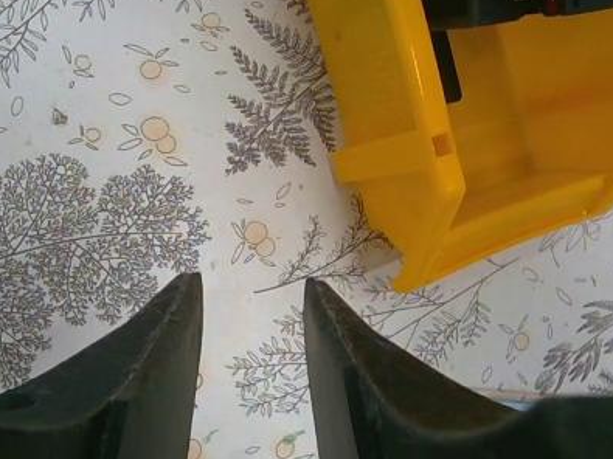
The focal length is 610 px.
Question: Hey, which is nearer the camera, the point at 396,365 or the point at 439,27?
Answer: point at 396,365

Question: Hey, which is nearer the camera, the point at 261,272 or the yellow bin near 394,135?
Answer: yellow bin near 394,135

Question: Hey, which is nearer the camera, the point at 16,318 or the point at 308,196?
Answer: point at 16,318

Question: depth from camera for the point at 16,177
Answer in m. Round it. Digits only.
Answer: 0.22

